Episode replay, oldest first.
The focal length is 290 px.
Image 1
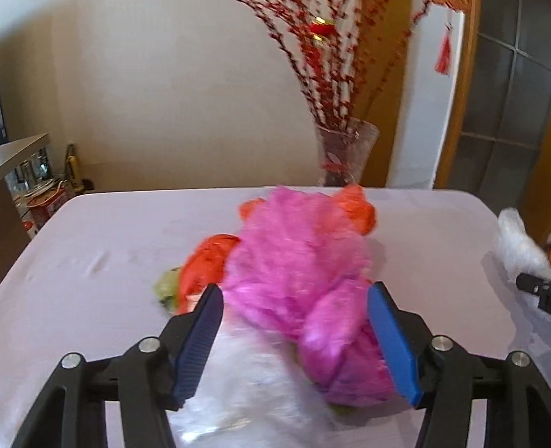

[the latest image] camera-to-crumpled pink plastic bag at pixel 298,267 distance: 16.7 centimetres
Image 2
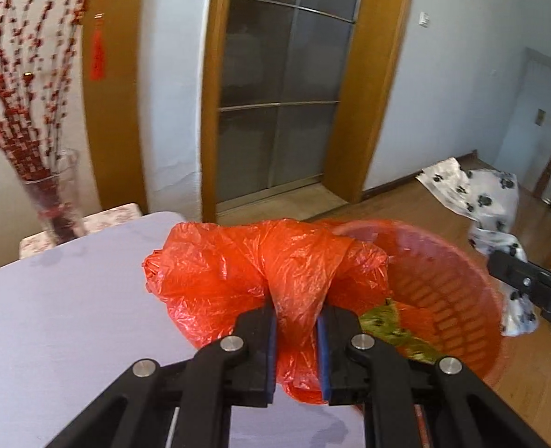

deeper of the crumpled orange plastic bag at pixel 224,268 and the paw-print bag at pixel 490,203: The paw-print bag
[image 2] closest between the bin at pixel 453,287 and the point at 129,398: The point at 129,398
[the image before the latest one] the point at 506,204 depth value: 136.4 centimetres
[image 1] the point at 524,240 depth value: 20.9 centimetres
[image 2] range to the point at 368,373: 6.4 centimetres
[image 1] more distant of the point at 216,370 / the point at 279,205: The point at 279,205
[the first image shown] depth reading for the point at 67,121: 80.2 centimetres
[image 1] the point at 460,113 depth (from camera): 77.2 centimetres
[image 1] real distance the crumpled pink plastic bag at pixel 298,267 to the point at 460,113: 94.5 centimetres
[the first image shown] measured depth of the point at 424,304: 23.5 centimetres
